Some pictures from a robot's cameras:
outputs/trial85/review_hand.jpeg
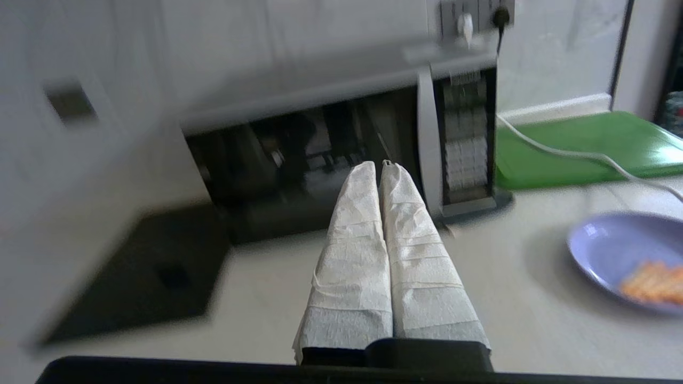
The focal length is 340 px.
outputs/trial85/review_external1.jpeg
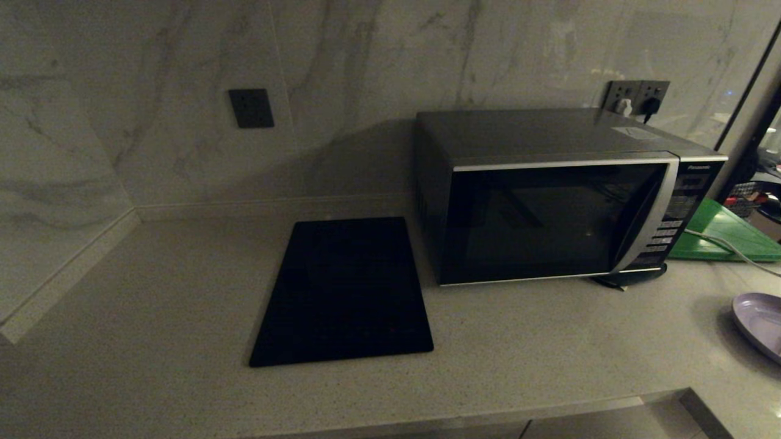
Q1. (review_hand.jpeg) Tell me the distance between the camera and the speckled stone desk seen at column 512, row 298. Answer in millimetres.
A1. 478 millimeters

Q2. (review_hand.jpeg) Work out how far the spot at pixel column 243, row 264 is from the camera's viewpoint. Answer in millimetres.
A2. 666 millimeters

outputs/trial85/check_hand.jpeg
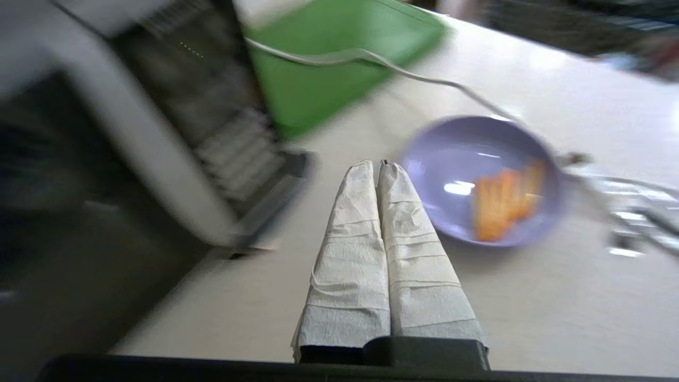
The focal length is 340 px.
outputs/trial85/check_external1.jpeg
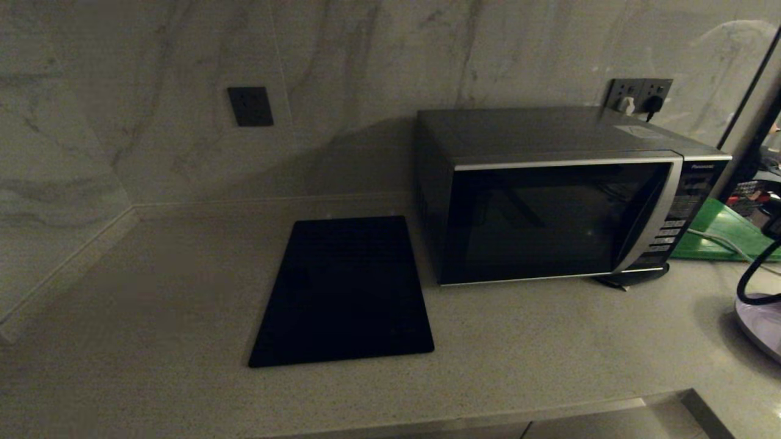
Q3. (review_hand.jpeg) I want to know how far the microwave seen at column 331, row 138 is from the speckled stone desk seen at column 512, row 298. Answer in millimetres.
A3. 353 millimeters

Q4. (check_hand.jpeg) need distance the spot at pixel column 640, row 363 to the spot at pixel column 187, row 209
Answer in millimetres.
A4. 430 millimeters

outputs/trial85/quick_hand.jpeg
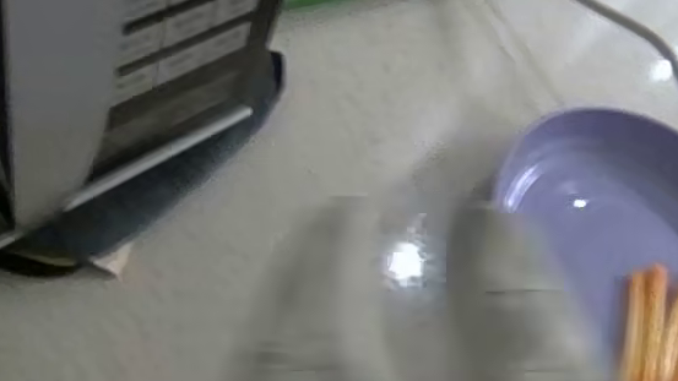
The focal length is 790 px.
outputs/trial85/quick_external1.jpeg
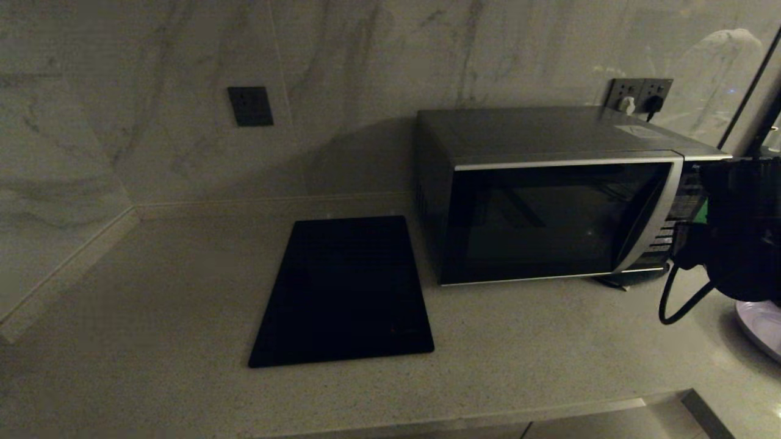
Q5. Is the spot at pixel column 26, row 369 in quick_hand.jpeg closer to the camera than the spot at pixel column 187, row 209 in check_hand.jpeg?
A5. No

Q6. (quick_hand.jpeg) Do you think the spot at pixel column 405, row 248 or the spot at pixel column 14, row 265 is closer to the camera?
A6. The spot at pixel column 14, row 265

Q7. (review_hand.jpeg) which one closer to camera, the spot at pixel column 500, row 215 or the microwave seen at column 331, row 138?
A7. The microwave seen at column 331, row 138

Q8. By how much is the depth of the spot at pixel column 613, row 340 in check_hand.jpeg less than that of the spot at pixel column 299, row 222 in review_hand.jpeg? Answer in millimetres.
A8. 288 millimeters

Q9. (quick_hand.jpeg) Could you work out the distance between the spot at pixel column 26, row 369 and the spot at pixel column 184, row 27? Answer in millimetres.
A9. 159 millimeters

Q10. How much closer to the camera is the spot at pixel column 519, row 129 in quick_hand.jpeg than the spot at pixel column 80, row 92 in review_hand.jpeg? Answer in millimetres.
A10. 345 millimeters

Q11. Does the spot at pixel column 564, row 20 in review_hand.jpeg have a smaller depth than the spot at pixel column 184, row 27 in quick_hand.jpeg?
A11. No

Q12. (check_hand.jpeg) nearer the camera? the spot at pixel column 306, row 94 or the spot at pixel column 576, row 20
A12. The spot at pixel column 306, row 94

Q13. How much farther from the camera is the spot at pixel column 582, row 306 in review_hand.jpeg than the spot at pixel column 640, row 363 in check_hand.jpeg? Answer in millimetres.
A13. 132 millimeters

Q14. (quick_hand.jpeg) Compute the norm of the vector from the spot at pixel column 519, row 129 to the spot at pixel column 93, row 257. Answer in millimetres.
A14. 269 millimeters

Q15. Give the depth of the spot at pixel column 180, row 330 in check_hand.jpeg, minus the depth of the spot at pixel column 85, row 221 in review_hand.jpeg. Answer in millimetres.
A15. -595 millimeters

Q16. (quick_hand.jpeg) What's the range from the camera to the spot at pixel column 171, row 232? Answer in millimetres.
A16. 374 millimeters

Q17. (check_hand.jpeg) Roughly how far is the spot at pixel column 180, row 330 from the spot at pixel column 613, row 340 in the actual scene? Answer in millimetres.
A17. 448 millimeters

